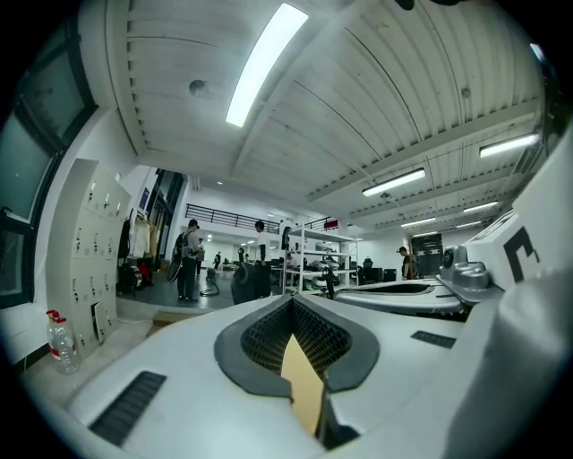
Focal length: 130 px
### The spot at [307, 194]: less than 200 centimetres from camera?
No.

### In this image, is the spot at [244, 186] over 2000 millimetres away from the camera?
Yes.

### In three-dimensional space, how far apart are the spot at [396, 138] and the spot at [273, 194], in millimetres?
2380 millimetres.

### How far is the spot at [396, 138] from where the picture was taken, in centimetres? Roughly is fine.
140 centimetres.

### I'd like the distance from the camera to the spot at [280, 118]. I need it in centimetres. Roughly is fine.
139 centimetres.

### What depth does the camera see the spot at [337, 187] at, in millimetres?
2640 millimetres.

